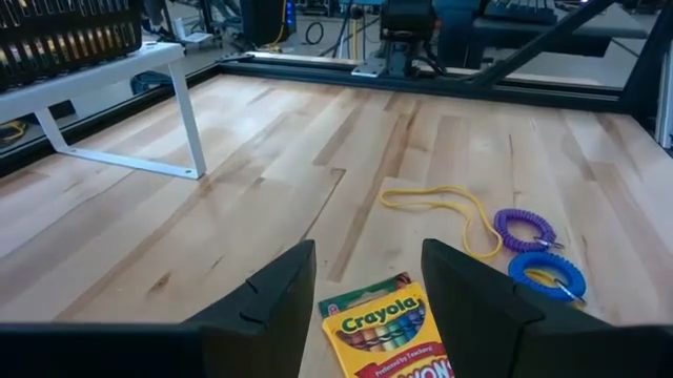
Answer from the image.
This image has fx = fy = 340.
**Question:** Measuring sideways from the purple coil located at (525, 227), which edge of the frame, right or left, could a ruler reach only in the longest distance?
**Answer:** left

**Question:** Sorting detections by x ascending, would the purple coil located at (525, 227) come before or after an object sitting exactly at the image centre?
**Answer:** after

